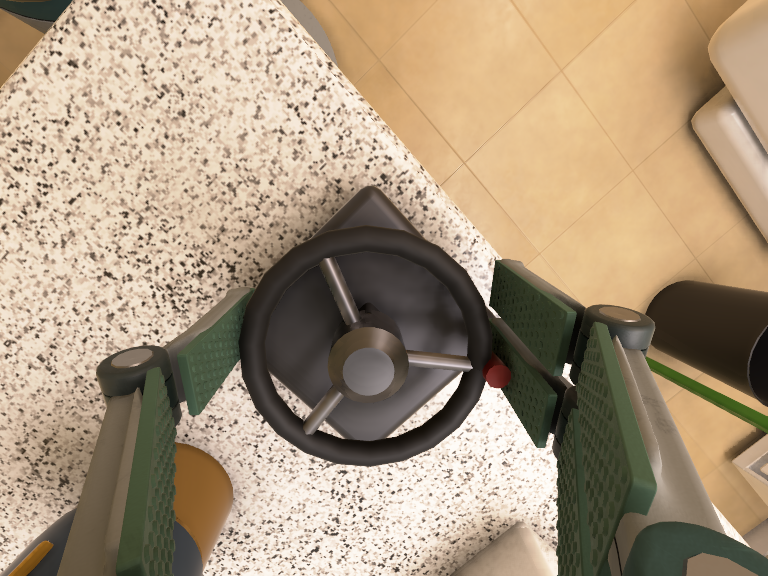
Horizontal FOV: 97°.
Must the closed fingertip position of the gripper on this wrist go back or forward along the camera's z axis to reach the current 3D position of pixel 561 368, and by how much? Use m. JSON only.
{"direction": "back", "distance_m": 0.051}

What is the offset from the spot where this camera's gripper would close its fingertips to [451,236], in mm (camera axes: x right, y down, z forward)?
(49, -51, 50)

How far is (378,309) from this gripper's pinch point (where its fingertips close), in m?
0.017

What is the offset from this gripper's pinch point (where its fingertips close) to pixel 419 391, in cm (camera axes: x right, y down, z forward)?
(2.6, 4.4, 2.8)

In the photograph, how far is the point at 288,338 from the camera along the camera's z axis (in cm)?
19.2

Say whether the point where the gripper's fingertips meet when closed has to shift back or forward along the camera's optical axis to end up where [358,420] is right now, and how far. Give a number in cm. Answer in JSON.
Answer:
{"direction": "forward", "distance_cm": 3.0}

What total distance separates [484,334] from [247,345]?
109 millimetres

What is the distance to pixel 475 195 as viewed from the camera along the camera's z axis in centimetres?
111.4

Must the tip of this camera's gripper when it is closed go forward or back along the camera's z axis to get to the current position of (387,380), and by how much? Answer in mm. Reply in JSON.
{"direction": "back", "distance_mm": 29}

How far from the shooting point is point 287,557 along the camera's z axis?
0.270 m

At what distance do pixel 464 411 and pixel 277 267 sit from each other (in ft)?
0.368

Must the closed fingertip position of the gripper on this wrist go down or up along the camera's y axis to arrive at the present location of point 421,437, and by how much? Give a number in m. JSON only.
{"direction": "down", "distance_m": 0.058}

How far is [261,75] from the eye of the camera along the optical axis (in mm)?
200

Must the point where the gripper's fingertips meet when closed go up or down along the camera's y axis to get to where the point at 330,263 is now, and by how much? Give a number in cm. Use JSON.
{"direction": "up", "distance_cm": 2.8}

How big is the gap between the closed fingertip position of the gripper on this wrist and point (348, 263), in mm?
35

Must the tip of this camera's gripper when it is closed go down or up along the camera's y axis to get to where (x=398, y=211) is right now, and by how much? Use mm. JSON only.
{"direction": "up", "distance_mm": 59}

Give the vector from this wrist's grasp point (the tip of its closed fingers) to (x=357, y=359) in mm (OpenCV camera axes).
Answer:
(-6, 13, -31)

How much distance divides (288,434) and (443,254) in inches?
4.45

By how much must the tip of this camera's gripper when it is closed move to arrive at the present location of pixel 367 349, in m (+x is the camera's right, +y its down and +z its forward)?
(-0.002, 0.009, -0.032)

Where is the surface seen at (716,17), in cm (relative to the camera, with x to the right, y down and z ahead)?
(101.8, -82.8, 104.4)
